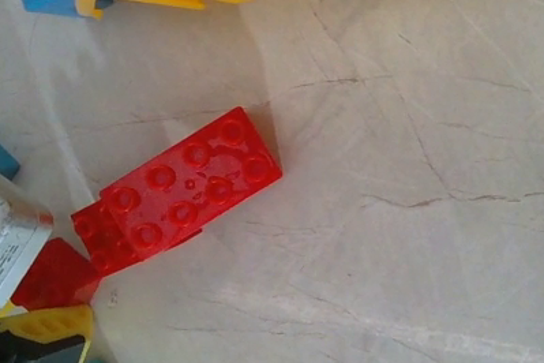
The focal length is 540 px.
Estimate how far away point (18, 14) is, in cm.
24.3
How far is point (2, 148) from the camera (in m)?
0.26
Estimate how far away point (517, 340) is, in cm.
20.6
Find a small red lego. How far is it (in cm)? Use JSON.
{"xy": [111, 251], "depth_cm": 23.3}
